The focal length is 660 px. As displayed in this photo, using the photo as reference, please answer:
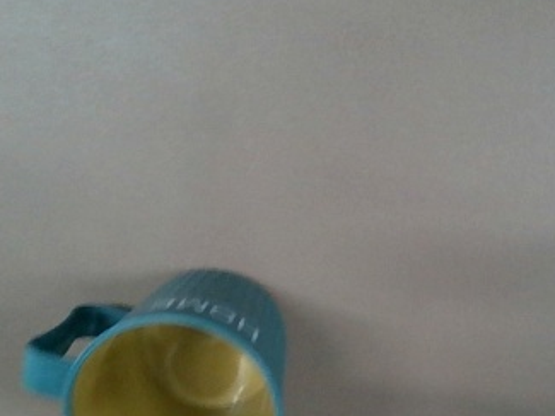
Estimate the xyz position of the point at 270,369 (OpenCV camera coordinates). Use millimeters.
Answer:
(-3, 62, 248)

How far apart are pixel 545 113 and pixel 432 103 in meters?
0.053

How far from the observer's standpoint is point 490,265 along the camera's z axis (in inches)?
12.52

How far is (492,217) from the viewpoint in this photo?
12.41 inches

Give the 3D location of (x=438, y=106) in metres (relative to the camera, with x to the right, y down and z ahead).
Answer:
(0.075, -0.047, 0.311)

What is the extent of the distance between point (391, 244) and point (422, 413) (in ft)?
0.299

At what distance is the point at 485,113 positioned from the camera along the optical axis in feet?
1.016

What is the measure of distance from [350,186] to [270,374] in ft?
0.361

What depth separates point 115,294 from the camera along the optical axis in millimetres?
337

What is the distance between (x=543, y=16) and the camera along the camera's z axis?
30.3cm

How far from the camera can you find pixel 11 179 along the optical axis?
0.333 metres

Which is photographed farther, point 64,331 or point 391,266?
point 391,266

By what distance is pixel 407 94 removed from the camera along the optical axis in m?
0.312

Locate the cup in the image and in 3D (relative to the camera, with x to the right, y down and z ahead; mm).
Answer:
(183, 392), at (-49, 96, 338)

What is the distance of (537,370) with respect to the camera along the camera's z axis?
322 millimetres

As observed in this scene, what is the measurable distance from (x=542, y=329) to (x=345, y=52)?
16.6cm

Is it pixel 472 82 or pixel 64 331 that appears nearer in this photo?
pixel 64 331

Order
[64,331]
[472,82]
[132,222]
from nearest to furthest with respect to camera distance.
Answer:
[64,331]
[472,82]
[132,222]
